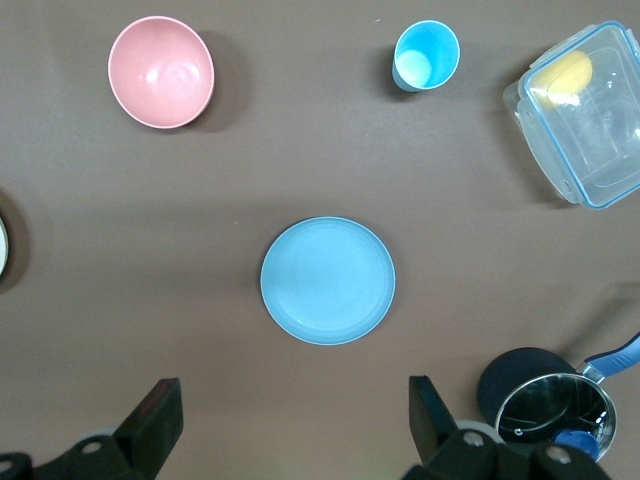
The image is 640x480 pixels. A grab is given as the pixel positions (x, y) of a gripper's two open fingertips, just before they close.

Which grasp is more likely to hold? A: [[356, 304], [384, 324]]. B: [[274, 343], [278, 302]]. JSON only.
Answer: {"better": "A", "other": "finger_hits_object"}

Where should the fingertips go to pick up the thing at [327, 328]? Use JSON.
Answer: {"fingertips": [[324, 349], [330, 309]]}

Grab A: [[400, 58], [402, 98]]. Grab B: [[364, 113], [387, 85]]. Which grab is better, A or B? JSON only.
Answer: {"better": "A", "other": "misses"}

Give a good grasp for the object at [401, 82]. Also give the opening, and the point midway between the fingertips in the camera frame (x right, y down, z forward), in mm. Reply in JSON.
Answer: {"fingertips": [[395, 90], [408, 73]], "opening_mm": 28, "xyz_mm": [107, -215, 519]}

